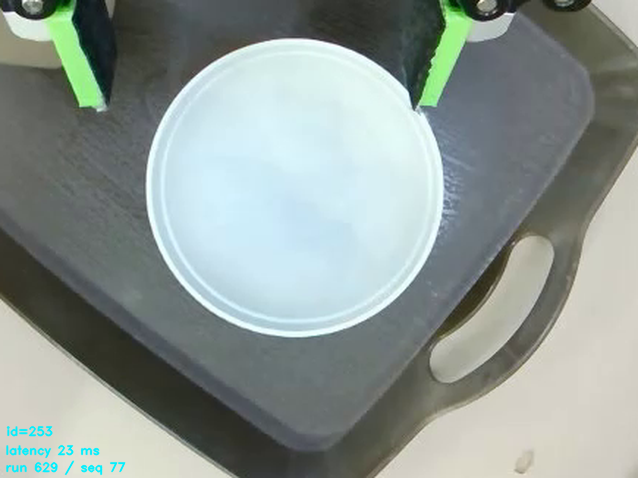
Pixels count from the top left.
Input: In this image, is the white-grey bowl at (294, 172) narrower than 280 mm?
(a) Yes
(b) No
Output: (a)
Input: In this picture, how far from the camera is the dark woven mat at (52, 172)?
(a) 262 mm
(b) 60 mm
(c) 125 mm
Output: (a)
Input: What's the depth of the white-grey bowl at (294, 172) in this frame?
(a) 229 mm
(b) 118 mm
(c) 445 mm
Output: (a)
